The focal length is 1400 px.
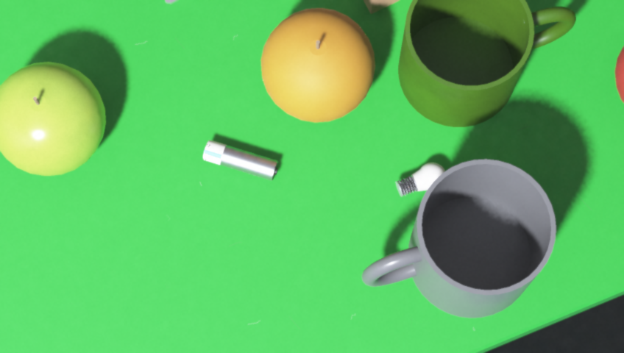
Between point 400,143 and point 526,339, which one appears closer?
point 400,143

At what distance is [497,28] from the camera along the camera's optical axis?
0.976 metres

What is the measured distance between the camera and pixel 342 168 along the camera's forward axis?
96.3 centimetres

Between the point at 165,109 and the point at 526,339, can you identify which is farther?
the point at 526,339

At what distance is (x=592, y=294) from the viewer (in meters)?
0.941

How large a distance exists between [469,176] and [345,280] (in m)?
0.114

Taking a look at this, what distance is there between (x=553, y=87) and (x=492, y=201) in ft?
0.312

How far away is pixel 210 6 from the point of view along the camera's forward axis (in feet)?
3.260

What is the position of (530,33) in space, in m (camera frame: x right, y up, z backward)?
(0.141, 0.092, -0.900)

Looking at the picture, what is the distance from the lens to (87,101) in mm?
916

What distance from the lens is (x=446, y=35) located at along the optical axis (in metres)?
0.983

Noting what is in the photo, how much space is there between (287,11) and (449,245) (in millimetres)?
203

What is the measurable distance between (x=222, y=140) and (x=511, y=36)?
211 millimetres

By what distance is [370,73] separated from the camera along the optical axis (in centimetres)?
93.0

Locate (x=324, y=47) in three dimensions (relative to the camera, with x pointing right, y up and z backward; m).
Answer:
(0.008, 0.084, -0.911)

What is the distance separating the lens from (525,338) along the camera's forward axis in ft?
5.518

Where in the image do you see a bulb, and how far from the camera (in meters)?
(419, 179), 0.944 meters

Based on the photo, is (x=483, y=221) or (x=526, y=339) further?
(x=526, y=339)
